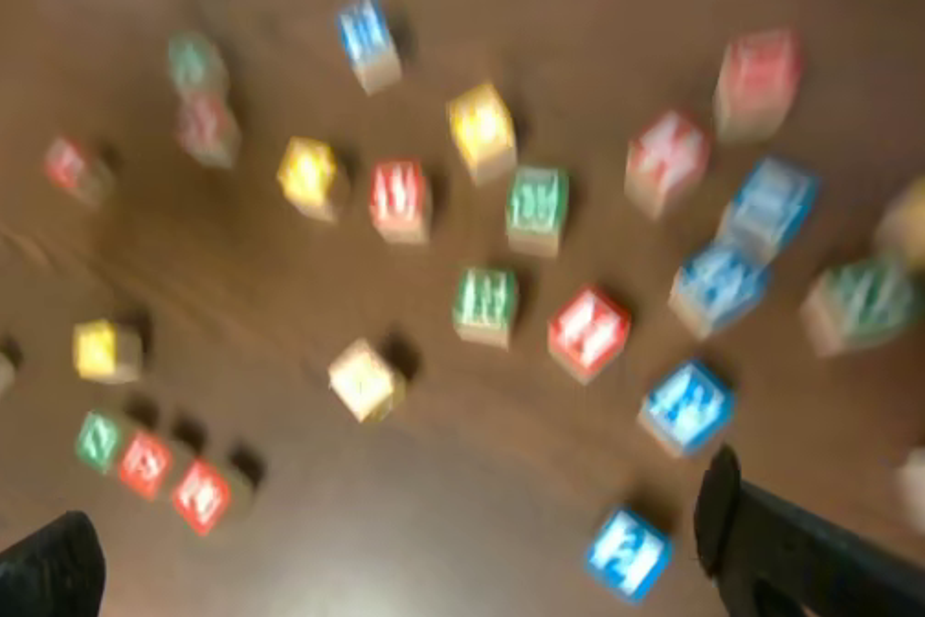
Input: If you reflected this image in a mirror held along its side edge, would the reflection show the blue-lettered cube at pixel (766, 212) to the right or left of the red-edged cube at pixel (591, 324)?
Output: left
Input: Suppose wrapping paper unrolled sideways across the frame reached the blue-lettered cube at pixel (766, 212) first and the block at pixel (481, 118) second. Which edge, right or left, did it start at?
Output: right
